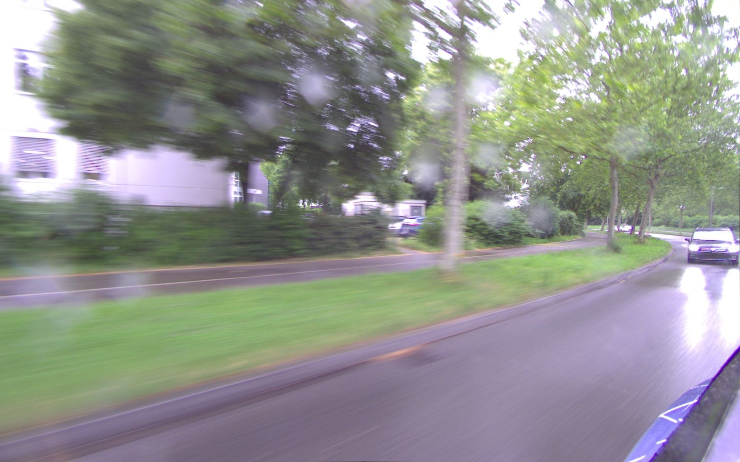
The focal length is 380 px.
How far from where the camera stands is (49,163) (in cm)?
1825

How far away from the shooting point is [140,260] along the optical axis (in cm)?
1097

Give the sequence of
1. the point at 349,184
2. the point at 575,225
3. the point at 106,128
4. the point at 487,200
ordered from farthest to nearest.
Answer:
1. the point at 575,225
2. the point at 487,200
3. the point at 349,184
4. the point at 106,128

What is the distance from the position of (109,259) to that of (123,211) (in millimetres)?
2009

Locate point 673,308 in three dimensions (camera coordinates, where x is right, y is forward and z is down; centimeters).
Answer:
(598, 742, 152)

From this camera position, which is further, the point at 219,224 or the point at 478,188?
the point at 478,188

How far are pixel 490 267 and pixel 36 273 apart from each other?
455 inches

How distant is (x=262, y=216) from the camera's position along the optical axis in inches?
524

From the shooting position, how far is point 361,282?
312 inches

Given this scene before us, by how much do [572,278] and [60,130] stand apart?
48.2 feet

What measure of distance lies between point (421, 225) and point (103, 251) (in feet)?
46.1

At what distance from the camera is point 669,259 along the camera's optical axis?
19.2 meters

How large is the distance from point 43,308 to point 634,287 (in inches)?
492

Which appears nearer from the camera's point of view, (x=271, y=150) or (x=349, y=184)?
(x=271, y=150)

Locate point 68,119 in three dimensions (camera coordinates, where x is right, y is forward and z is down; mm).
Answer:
(-8500, 10978, -2968)

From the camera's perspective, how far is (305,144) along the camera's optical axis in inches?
503

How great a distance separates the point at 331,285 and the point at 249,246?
5.47 m

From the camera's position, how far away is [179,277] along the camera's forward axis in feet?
29.8

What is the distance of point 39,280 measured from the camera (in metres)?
8.28

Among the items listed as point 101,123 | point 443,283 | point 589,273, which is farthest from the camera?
point 101,123

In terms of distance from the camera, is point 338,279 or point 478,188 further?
point 478,188

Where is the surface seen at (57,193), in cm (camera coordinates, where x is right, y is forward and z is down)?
(-854, 1063, -90)

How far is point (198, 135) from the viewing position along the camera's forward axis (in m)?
11.3
